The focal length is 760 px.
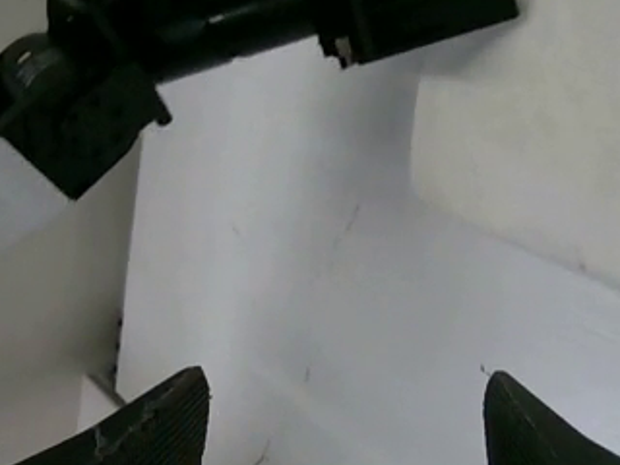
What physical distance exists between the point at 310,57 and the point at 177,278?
0.888 ft

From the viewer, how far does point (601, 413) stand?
1.280 ft

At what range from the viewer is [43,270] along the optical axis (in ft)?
2.722

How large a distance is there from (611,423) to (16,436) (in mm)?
705

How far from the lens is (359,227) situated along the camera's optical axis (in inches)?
21.14

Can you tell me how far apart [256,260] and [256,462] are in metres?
0.173

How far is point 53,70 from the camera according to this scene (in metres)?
0.375

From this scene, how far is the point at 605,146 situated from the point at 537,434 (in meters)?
0.317

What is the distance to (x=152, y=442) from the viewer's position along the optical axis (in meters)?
0.113

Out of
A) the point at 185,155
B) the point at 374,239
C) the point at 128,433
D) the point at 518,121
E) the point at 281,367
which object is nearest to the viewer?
the point at 128,433

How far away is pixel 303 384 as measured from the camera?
0.592m

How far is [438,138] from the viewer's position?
1.555 feet

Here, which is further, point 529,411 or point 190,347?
point 190,347

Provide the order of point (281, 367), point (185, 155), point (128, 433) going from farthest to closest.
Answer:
point (185, 155) → point (281, 367) → point (128, 433)

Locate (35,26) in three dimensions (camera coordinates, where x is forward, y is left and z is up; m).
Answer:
(0.755, 0.257, 0.194)

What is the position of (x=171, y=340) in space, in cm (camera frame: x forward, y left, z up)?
(75.0, 13.4, -10.6)

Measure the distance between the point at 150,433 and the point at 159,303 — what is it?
0.669 meters

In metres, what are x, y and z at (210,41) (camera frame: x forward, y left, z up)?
(0.391, 0.049, 0.094)

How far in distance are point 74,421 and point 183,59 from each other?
2.117ft

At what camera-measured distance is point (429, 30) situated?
391 mm

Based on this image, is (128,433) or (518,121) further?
(518,121)

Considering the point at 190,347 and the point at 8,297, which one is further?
the point at 8,297

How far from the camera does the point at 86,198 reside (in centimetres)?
83.7
